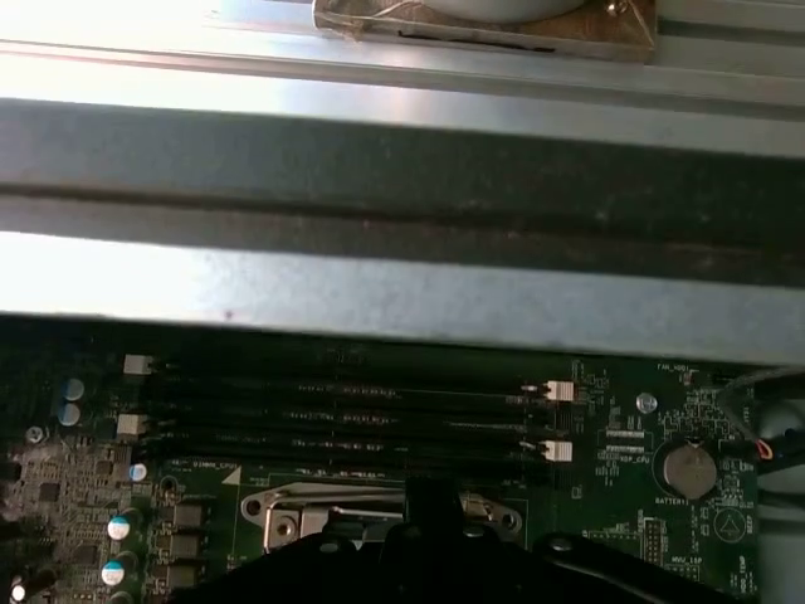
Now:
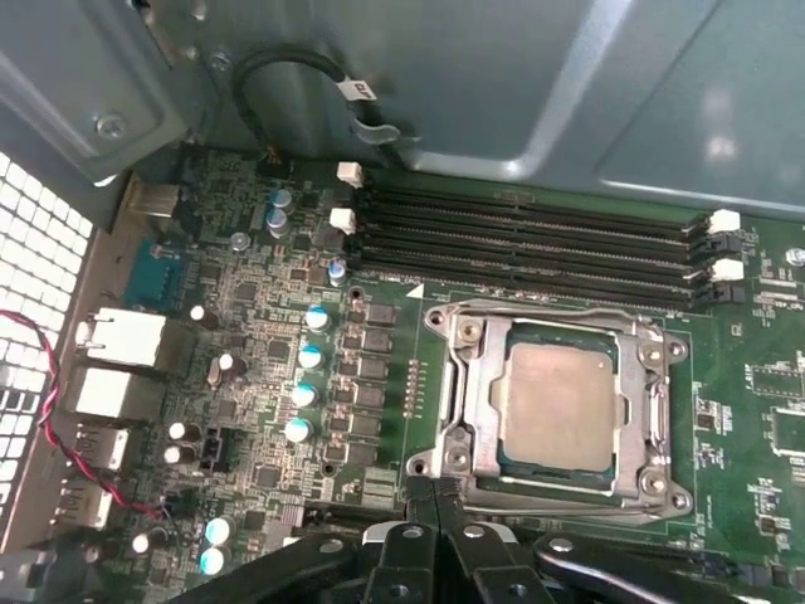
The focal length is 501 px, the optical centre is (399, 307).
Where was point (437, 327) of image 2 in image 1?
[254, 519]
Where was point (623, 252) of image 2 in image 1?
[456, 416]
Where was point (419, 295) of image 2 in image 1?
[236, 481]
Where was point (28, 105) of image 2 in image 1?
out of view
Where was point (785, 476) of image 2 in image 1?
out of view
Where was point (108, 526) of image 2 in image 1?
out of view
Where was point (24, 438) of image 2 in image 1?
out of view
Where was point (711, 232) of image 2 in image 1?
[545, 400]
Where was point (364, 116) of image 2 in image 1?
hidden
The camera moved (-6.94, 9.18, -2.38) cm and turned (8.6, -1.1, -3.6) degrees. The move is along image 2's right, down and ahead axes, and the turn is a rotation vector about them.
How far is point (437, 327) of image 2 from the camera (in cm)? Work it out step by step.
Same point in image 1: (254, 519)
Lens distortion: small
With the camera's turn undone = (254, 519) rotated by (-8.6, 1.1, 3.6) degrees = (237, 602)
Parallax in y = 602 − 327 = 275 px
Pixels from centre = 602 − 307 = 295 px
Depth = (focal length × move down − pixels from centre × move ahead) ÷ parallax = (501 × 9.18 − 295 × (-2.38)) ÷ 275 = (4599.18 − (-702.1)) ÷ 275 = 5301.28 ÷ 275 = 19.3 cm
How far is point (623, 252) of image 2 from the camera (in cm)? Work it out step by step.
Same point in image 1: (456, 416)
Lens distortion: small
With the camera's turn undone = (456, 416) rotated by (-8.6, 1.1, 3.6) degrees = (459, 502)
Parallax in y = 502 − 252 = 250 px
Pixels from centre = 502 − 307 = 195 px
Depth = (focal length × move down − pixels from centre × move ahead) ÷ parallax = (501 × 9.18 − 195 × (-2.38)) ÷ 250 = (4599.18 − (-464.1)) ÷ 250 = 5063.28 ÷ 250 = 20.3 cm
